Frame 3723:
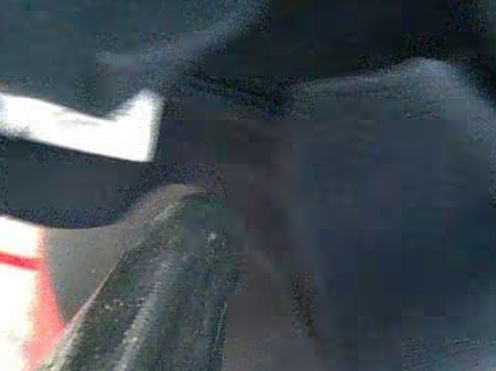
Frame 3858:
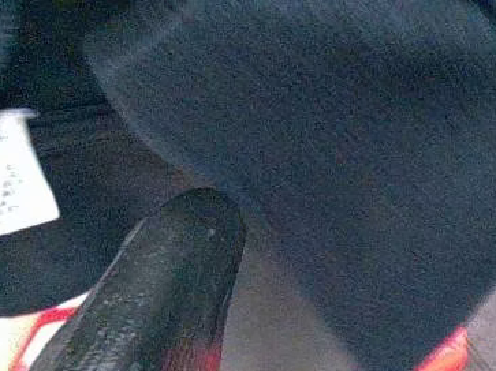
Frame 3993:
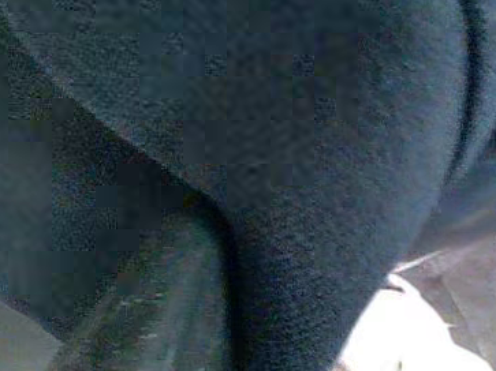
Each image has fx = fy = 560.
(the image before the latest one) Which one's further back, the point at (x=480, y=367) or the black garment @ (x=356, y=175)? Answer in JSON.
{"value": "point at (x=480, y=367)"}
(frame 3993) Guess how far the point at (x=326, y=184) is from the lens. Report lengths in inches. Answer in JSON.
{"value_in": 2.8}
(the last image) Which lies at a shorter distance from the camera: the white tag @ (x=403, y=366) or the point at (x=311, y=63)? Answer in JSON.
{"value": "point at (x=311, y=63)"}
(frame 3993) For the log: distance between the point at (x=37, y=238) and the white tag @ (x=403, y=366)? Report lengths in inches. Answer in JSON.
{"value_in": 22.4}
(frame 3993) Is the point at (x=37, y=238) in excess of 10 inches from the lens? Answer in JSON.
{"value": false}
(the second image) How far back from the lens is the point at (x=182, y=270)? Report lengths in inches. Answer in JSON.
{"value_in": 2.8}
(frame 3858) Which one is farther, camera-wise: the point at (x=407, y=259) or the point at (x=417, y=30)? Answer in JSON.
{"value": "point at (x=407, y=259)"}
